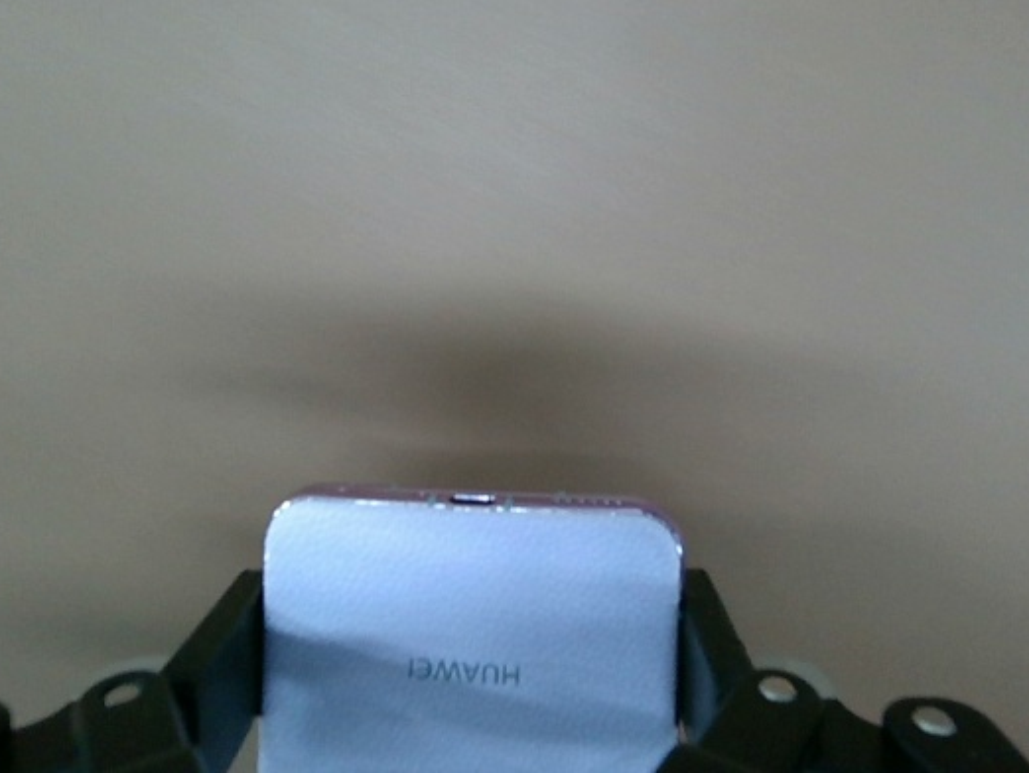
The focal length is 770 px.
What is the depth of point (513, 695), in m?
0.129
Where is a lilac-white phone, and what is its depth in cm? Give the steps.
Position in the image: (456, 633)
Opposite edges: (265, 628), (675, 636)
Apparent size = sqrt((675 - 265)^2 + (636 - 628)^2) = 410 px
Actual size: about 7.1 cm
Distance = focal length * actual size / apparent size = 770 * 7.1 / 410 = 13.3 cm
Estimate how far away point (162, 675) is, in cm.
11.5
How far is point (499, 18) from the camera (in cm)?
20.6
